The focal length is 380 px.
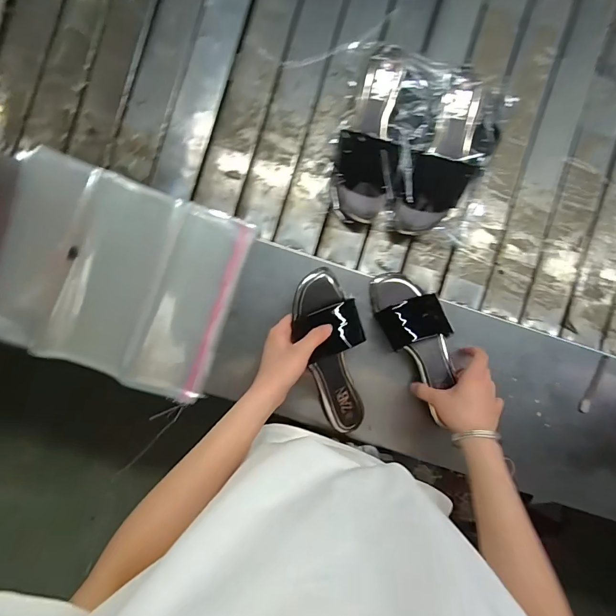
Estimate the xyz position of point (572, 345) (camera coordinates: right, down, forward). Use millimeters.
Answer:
(386, 55, 559)

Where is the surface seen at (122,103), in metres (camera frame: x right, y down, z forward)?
(-0.270, -0.298, 0.559)

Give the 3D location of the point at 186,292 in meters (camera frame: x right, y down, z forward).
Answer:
(-0.170, -0.022, 0.535)

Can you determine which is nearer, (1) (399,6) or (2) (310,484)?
(2) (310,484)

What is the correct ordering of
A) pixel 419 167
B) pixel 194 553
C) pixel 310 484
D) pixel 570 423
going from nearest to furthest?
pixel 194 553 → pixel 310 484 → pixel 419 167 → pixel 570 423

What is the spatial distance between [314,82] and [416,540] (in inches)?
23.29

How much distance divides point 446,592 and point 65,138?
0.686m

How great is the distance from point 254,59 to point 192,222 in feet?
0.881

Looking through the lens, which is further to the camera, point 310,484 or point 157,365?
point 157,365

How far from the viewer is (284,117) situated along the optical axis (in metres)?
0.570

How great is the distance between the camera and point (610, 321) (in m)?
0.592

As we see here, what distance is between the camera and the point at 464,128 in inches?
20.54

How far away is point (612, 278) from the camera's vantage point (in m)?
0.593

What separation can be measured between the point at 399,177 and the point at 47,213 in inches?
18.67

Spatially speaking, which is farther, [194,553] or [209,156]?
[209,156]

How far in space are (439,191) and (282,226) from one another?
0.225 m

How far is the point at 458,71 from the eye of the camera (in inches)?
20.28

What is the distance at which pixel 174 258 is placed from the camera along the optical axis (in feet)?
1.728

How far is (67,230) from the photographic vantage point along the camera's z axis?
509 mm

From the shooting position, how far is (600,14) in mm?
577

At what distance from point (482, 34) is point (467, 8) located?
0.042m

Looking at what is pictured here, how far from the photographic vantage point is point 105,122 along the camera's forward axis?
56.0 cm

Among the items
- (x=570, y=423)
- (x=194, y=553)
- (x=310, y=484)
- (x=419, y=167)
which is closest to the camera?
(x=194, y=553)
